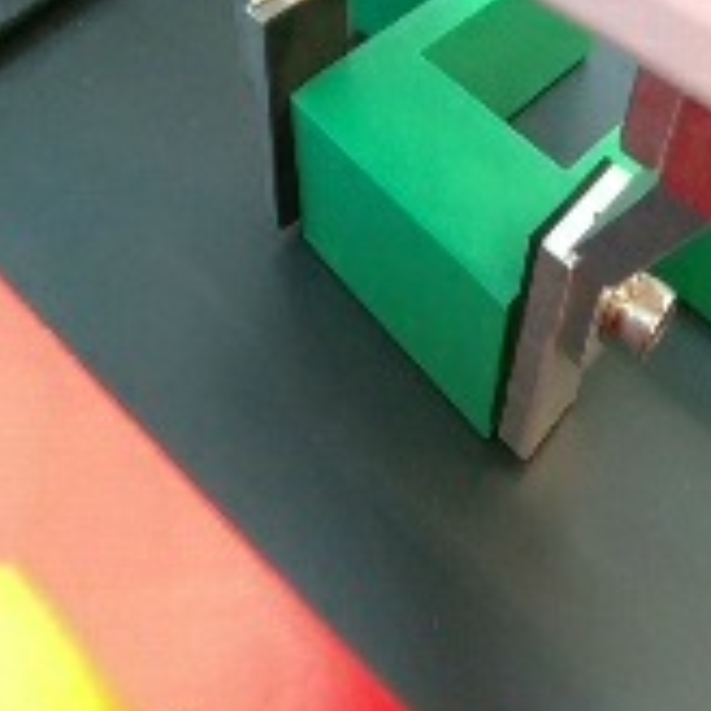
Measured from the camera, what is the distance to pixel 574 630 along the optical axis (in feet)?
0.382

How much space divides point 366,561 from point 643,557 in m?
0.051

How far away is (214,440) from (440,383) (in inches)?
1.88

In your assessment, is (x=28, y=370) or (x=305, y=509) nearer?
(x=28, y=370)

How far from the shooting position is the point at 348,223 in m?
0.163

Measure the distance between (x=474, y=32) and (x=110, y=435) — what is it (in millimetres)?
141

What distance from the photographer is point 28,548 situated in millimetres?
68

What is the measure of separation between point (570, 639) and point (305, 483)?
0.177 ft

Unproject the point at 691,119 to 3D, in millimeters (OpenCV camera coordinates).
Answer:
(48, -25, 98)

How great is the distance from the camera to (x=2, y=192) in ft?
0.605

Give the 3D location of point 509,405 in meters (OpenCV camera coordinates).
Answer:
(0.030, 0.008, 0.133)

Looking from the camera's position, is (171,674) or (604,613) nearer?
(171,674)

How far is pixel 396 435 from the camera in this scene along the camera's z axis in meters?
0.139

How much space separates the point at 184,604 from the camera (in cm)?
6.4

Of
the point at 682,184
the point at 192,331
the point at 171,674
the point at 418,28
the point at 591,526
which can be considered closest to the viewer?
the point at 171,674

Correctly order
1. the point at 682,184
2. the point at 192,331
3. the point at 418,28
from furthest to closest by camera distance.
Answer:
the point at 418,28 > the point at 192,331 > the point at 682,184

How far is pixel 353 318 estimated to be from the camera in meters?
0.156

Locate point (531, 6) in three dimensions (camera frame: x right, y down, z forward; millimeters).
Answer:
(50, -73, 196)

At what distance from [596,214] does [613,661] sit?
0.191 ft

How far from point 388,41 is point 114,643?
139mm

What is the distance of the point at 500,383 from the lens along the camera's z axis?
13.7cm

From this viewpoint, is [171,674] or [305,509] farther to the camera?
[305,509]

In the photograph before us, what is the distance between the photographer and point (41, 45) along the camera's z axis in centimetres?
21.9
